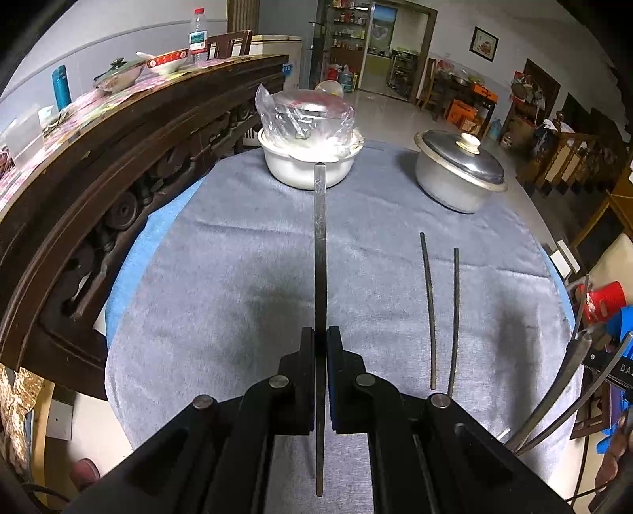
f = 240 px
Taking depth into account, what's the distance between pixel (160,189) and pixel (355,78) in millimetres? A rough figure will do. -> 4245 mm
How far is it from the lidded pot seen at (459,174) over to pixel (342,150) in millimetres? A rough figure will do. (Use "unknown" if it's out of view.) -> 206 mm
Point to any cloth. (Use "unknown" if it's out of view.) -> (237,245)
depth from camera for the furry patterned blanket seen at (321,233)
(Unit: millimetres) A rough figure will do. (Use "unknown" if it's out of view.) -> unknown
